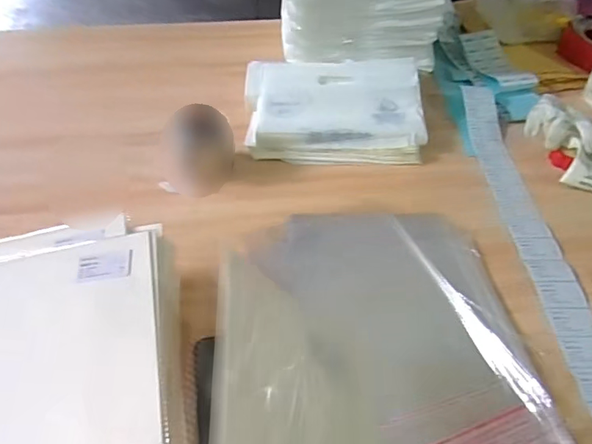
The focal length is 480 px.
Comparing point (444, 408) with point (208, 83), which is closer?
point (444, 408)

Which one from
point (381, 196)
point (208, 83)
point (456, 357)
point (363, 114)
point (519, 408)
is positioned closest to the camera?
point (519, 408)

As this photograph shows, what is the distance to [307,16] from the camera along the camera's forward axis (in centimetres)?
90.4

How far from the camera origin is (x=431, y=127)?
91.6cm

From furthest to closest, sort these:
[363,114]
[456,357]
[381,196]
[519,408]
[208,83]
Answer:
1. [208,83]
2. [363,114]
3. [381,196]
4. [456,357]
5. [519,408]

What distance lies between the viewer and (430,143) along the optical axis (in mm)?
869

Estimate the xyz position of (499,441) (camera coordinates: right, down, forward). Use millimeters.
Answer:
(209, 226, 496)

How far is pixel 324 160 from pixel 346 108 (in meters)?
0.118

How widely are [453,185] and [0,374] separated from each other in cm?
66.7

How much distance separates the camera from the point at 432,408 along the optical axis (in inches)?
21.13

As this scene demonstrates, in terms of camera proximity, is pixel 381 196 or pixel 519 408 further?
pixel 381 196

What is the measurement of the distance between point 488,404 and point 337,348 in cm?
18.1

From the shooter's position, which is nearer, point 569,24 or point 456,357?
point 456,357

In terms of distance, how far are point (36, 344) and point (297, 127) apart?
1.787 feet

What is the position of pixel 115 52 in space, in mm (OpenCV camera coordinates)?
(-400, -377, 1070)

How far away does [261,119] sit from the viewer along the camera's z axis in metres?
0.871

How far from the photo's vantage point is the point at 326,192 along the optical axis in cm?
78.7

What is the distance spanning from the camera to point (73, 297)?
51.5 centimetres

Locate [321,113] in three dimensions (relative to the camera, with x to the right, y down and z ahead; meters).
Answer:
(0.047, -0.197, 0.876)

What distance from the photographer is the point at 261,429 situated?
435 millimetres

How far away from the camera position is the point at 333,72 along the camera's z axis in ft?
3.054

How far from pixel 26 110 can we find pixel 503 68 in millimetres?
967

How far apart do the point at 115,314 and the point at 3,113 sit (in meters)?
0.632
